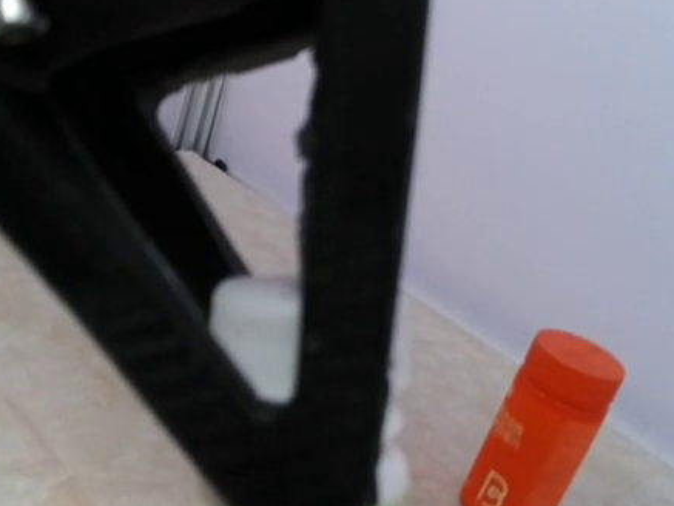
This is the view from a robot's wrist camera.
[INFO] sensor-to-pixel <539, 34> distance: 66.1 centimeters
[INFO] camera range to pixel <577, 188>: 64.3 centimeters
[INFO] sensor-to-pixel <449, 503> distance: 43.1 centimeters
